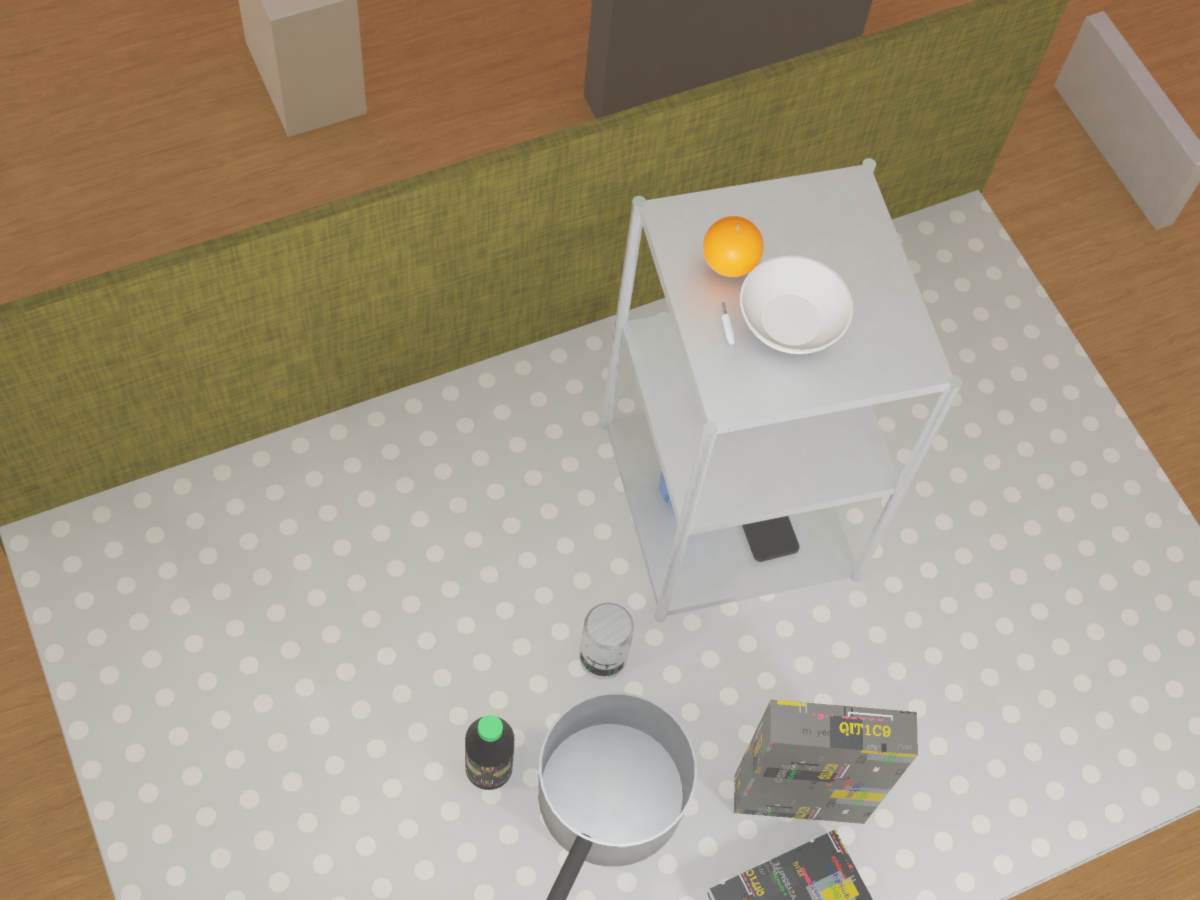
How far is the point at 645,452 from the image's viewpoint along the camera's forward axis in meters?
2.428

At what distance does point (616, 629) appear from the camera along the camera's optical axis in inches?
86.02

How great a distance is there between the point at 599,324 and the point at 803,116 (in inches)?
18.09

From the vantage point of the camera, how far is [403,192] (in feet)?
6.757

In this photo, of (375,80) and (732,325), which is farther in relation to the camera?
(375,80)

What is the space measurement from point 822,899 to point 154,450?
1.087m

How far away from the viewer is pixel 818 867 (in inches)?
84.76

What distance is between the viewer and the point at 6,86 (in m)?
3.542

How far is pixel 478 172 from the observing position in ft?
6.852

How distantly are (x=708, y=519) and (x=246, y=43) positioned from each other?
2.045m

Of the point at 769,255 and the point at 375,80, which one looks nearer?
the point at 769,255

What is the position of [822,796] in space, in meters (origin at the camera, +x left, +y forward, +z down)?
(-0.281, 2.114, 0.438)

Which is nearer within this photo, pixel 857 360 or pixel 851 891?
pixel 857 360

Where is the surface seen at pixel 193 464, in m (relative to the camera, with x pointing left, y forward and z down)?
(0.581, 2.389, 0.021)

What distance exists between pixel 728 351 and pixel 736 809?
65.7 centimetres

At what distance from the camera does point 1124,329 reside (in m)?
3.449

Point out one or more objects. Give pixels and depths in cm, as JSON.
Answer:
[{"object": "pot", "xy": [613, 782], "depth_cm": 221.0}, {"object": "bowl", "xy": [796, 304], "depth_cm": 191.8}]

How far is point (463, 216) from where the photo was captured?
215.7cm
